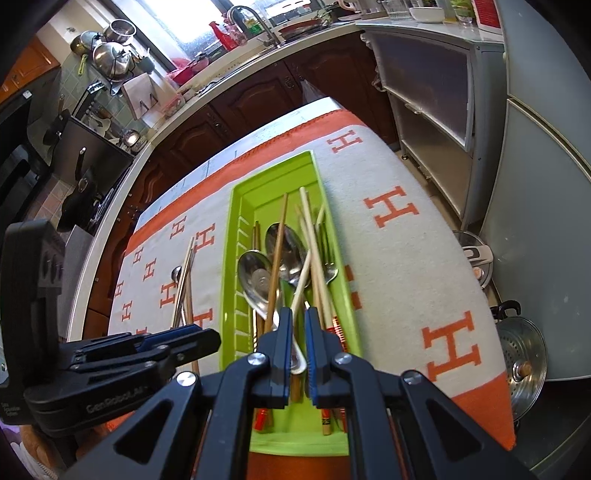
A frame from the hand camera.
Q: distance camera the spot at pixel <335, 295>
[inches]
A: 7.9
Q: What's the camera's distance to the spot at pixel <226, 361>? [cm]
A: 16.8
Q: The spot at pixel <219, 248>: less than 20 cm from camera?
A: No.
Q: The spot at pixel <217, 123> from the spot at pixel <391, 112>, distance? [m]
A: 0.834
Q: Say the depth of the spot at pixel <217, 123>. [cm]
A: 89.6
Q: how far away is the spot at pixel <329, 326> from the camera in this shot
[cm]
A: 17.0
